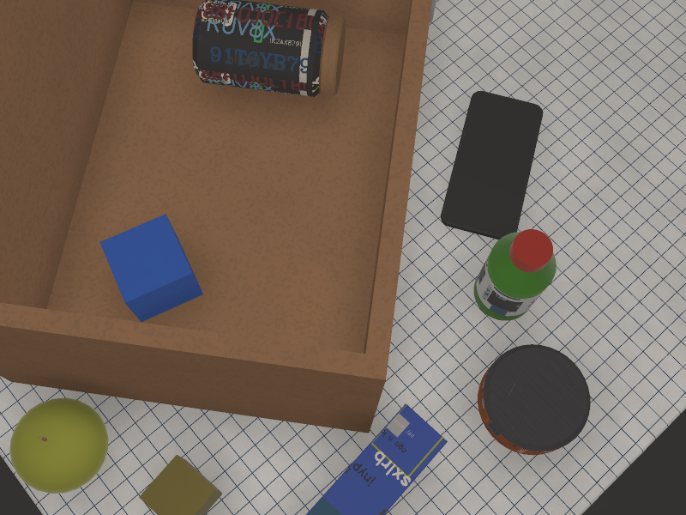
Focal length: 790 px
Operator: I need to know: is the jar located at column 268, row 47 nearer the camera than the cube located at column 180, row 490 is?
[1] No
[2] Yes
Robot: [1]
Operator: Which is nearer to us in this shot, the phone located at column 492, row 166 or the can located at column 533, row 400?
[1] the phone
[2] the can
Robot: [2]
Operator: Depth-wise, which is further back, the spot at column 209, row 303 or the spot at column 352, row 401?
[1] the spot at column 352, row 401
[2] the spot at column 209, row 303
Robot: [2]
